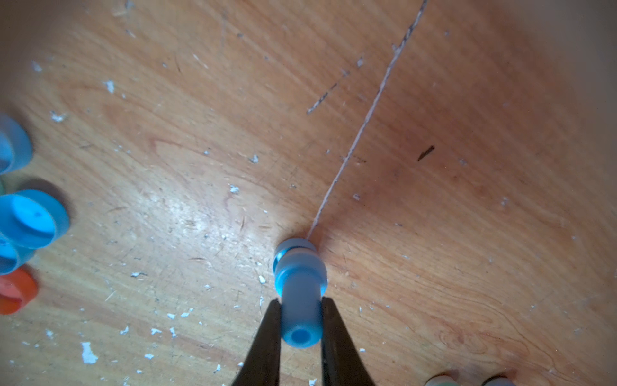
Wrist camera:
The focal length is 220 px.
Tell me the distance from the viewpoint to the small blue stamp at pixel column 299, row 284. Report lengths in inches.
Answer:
It's roughly 3.7 inches from the lens.
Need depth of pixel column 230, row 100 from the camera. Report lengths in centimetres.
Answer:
The camera is 9.6 centimetres from pixel column 230, row 100.
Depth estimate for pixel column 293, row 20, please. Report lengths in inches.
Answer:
Somewhere near 3.4 inches.
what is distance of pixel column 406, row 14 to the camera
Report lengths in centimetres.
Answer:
8.9 centimetres.
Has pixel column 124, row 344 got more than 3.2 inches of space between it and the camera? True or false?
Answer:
True
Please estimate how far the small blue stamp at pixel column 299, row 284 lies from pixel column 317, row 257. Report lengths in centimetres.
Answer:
They're about 1.8 centimetres apart.
